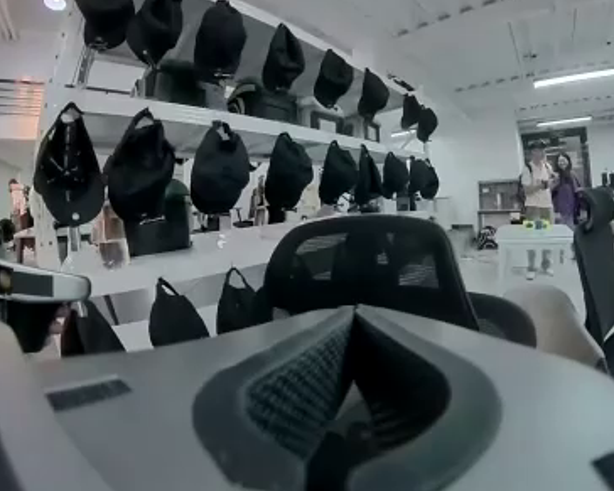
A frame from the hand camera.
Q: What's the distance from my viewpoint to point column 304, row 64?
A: about 75.9 cm
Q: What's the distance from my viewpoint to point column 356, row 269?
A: about 42.5 cm
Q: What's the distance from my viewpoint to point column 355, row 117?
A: about 125.5 cm
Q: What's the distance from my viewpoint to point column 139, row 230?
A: about 76.0 cm
